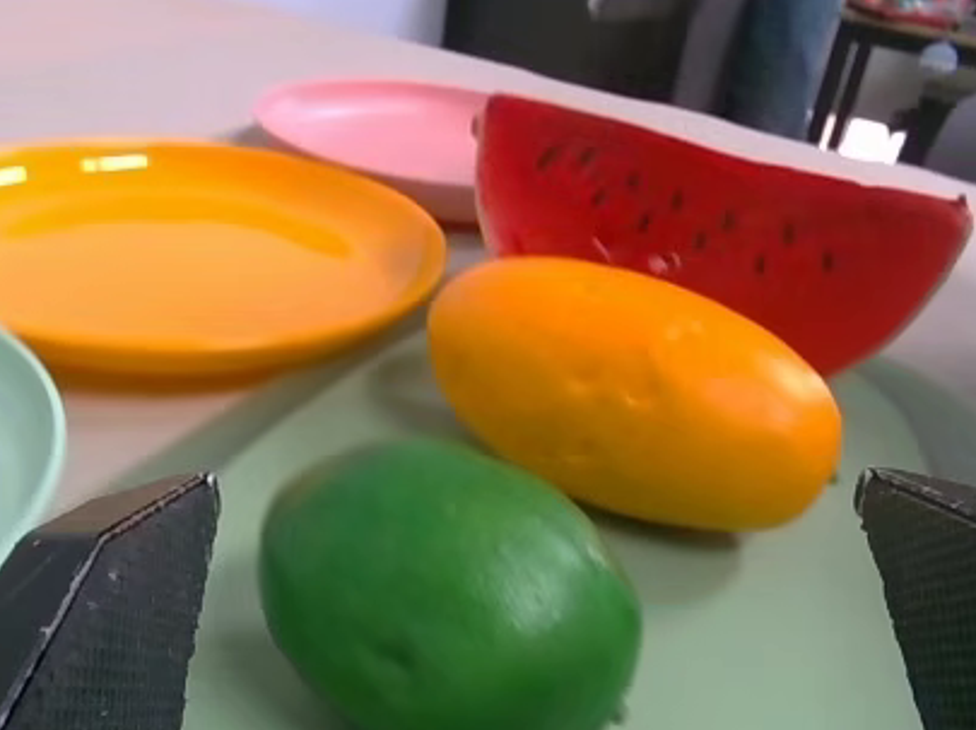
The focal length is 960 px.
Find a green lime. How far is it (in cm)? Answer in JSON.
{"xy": [447, 598], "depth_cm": 15.1}
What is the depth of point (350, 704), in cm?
15.3
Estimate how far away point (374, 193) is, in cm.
39.5
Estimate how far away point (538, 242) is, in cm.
31.8
